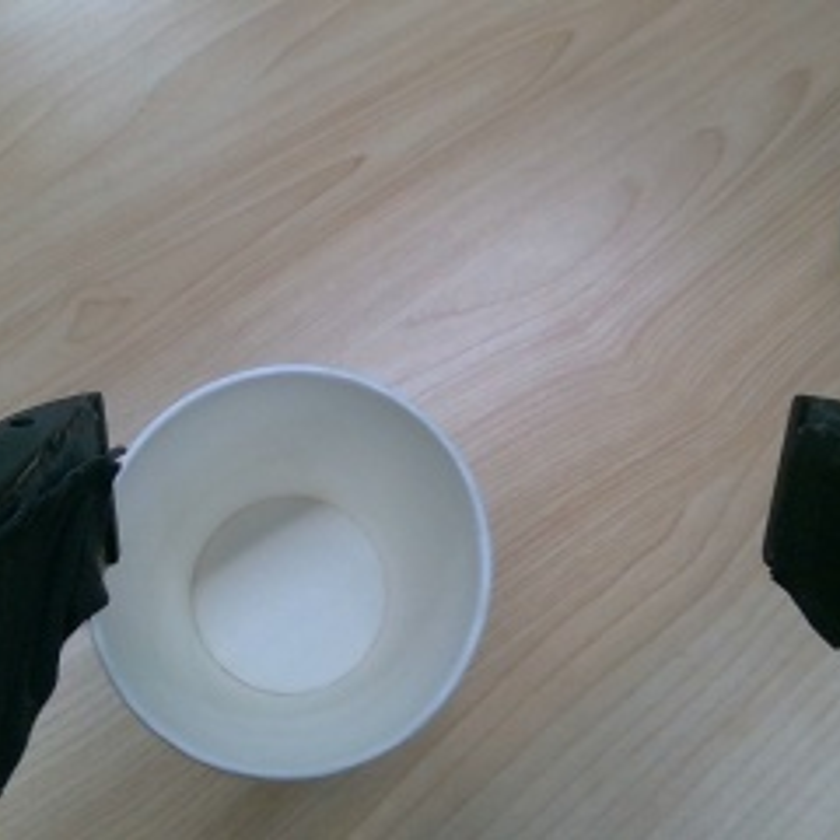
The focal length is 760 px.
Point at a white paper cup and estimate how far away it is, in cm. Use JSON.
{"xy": [288, 624], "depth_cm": 20.8}
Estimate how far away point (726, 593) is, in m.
0.22
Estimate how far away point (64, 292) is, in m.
0.23
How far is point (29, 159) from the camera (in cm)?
24.5
